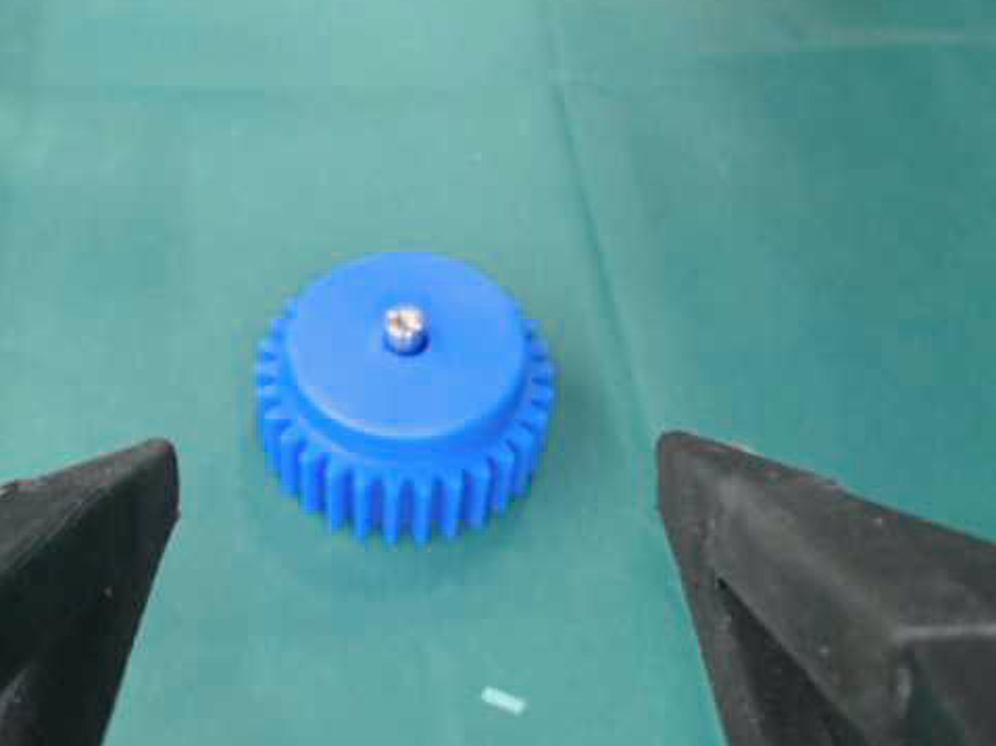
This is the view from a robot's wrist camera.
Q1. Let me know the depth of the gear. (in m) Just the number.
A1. 0.387

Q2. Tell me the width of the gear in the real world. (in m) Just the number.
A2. 0.087

